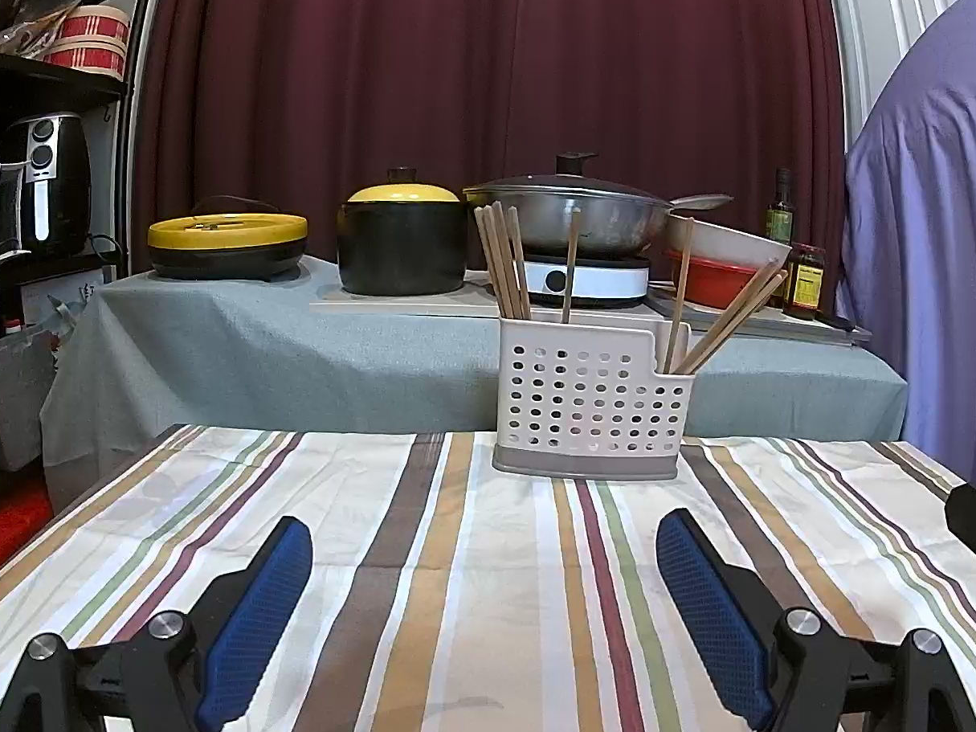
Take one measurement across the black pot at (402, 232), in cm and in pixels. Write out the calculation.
Physical span ≈ 20.0 cm
Opposite edges: (337, 233), (466, 231)
Span in pixels = sqrt((466 - 337)^2 + (233 - 231)^2) = 129 px
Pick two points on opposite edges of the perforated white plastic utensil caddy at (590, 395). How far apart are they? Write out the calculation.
Physical span ≈ 17.9 cm
Opposite edges: (499, 391), (688, 401)
Span in pixels = sqrt((688 - 499)^2 + (401 - 391)^2) = 189 px
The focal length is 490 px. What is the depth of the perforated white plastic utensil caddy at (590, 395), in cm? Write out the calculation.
Distance = focal length * physical span / span in pixels = 490 * 17.9 / 189 = 46.4 cm
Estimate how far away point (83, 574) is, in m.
0.255
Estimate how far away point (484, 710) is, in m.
0.212
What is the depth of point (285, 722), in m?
0.191
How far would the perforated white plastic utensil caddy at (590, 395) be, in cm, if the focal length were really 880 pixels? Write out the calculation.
Distance = focal length * physical span / span in pixels = 880 * 17.9 / 189 = 83.3 cm
